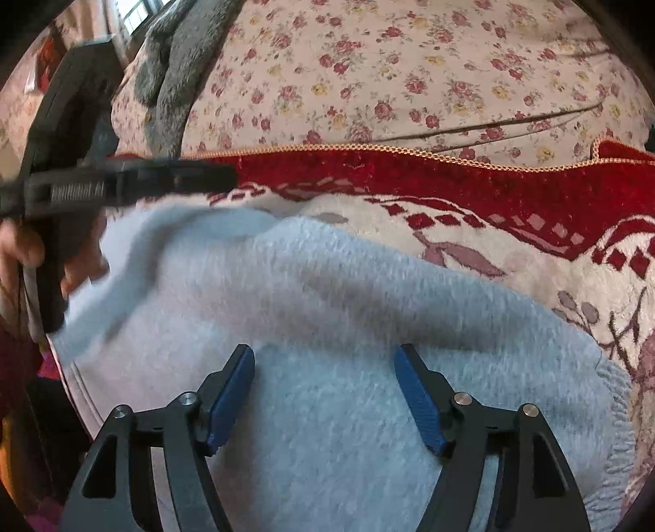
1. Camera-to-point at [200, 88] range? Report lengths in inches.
14.5
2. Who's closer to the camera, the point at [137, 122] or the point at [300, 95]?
point at [300, 95]
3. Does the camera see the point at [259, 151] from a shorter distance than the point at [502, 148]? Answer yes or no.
no
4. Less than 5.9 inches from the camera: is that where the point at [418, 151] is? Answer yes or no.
no
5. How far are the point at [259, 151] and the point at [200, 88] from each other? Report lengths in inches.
9.7
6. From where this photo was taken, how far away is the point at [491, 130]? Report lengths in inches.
8.8
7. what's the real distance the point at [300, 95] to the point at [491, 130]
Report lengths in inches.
11.0
